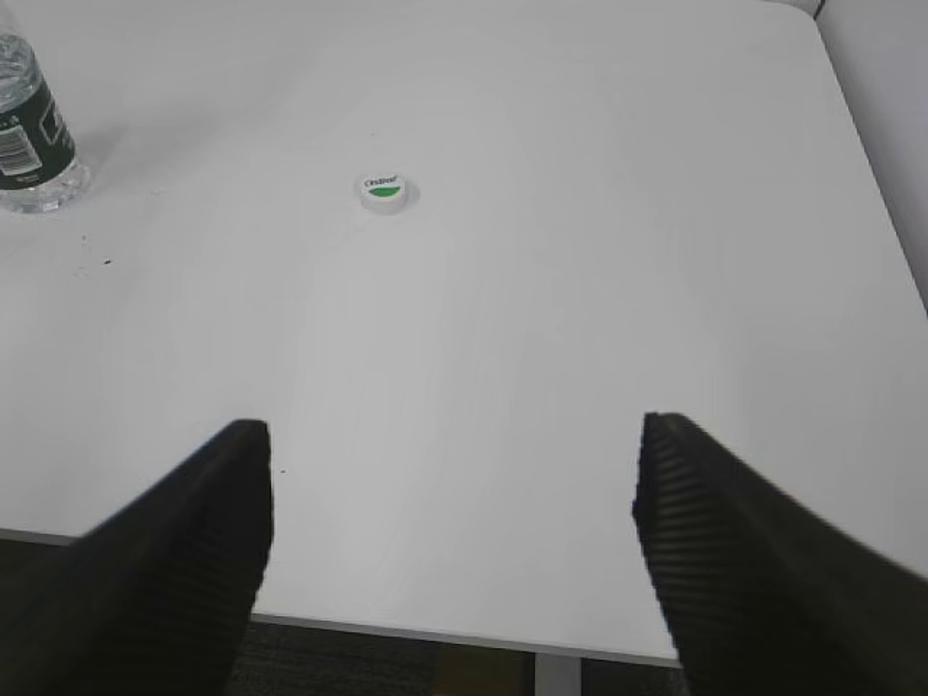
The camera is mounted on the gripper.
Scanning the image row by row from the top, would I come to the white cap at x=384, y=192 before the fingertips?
Yes.
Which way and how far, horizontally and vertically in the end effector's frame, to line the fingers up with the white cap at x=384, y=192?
Left 4.2 cm, down 4.1 cm.
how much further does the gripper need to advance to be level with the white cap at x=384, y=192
35.7 cm.
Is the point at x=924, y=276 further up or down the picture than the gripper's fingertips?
Up.
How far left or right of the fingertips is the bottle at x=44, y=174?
Left 24.0 cm.
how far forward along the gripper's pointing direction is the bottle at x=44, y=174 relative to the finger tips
33.0 cm.
